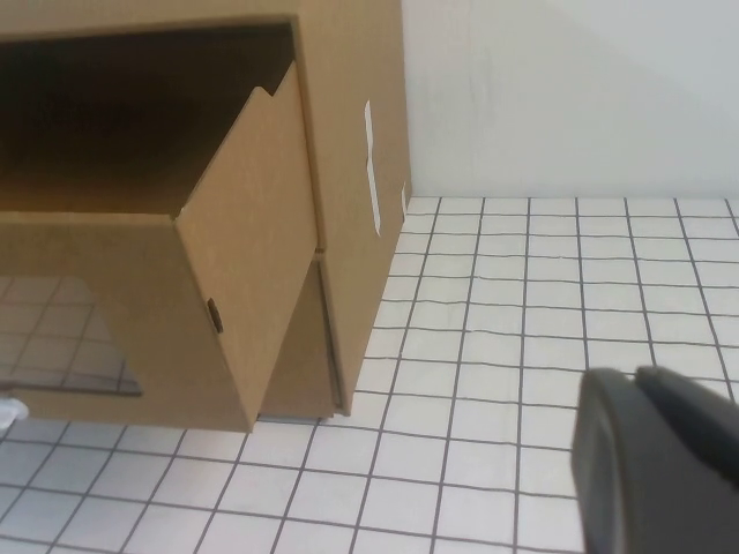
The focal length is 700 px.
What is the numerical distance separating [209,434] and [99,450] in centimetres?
8.0

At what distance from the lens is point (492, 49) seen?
2.157 feet

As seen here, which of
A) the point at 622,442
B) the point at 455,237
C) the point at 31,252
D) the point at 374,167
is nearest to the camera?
the point at 622,442

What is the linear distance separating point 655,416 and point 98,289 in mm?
243

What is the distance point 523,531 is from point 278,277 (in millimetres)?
212

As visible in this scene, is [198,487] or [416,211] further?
[416,211]

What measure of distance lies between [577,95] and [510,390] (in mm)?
317

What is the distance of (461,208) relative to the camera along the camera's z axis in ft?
2.416

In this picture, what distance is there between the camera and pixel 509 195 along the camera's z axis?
2.441ft

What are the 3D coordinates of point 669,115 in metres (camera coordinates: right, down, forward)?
(0.289, -0.159, 0.661)

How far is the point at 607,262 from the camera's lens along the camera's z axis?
0.626 meters

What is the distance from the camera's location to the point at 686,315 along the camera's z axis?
21.91 inches

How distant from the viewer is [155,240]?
0.261 m

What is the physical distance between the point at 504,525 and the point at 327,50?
0.987 ft

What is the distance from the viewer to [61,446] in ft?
1.698

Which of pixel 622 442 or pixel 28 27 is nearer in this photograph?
pixel 622 442

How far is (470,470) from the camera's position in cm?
45.5

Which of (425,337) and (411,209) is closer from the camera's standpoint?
(425,337)

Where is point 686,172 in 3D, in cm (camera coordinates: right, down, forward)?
(31.9, -11.0, 68.9)

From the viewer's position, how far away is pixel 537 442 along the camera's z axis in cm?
46.8

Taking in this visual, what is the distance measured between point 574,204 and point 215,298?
0.518 meters

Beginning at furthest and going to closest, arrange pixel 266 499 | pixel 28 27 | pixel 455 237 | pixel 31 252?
pixel 455 237
pixel 266 499
pixel 28 27
pixel 31 252

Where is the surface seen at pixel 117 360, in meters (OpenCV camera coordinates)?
(-0.111, 0.035, 0.320)
